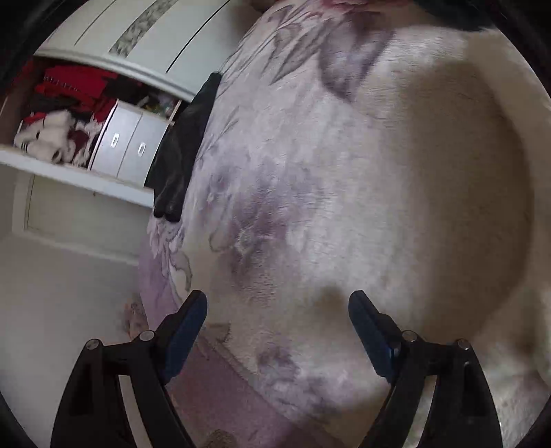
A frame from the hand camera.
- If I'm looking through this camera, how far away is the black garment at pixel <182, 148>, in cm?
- About 44.1 cm from the camera.
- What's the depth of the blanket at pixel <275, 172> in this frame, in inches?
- The blanket at pixel <275, 172> sits about 8.1 in away.
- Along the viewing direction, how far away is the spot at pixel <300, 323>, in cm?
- I'd say 14.8 cm.
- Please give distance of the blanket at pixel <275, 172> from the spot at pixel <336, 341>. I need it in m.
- Around 0.162 m.
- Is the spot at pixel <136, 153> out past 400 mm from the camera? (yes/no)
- yes
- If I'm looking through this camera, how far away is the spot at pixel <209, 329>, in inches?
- Around 9.1 in.
